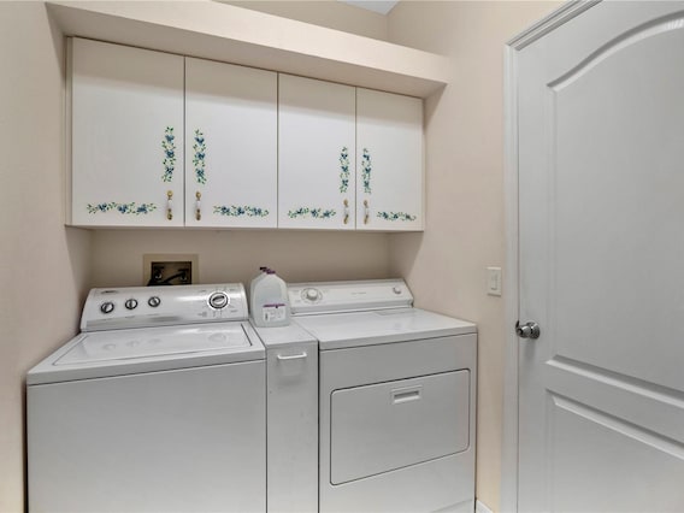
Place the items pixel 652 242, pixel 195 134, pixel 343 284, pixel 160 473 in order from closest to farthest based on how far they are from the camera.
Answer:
pixel 652 242 < pixel 160 473 < pixel 195 134 < pixel 343 284

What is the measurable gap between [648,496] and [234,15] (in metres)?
2.17

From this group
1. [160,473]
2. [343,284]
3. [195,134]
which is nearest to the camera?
[160,473]

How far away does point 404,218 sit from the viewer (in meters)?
1.98

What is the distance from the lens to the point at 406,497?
4.93 feet

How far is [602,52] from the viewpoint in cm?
111

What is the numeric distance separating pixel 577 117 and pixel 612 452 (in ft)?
3.55

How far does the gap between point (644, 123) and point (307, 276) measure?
1.65 m

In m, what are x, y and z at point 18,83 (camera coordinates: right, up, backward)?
(-0.93, 0.50, -1.04)

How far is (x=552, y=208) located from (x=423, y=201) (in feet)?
2.68

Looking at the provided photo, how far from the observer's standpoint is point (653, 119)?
3.21 feet

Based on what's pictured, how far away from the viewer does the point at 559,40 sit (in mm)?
1233

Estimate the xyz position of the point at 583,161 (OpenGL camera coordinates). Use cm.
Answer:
(80, 31, -117)

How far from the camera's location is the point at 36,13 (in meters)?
1.18

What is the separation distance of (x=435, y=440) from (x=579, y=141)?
1.30m

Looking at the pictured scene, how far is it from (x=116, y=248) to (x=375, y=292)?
1.38 metres

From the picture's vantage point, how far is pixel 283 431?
4.35ft

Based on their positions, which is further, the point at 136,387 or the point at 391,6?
the point at 391,6

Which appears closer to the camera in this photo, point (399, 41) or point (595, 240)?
point (595, 240)

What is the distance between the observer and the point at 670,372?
956 millimetres

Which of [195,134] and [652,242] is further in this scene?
[195,134]

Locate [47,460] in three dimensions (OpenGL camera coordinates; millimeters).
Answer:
(-883, -612, -1081)

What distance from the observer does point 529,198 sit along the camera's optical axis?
1359mm
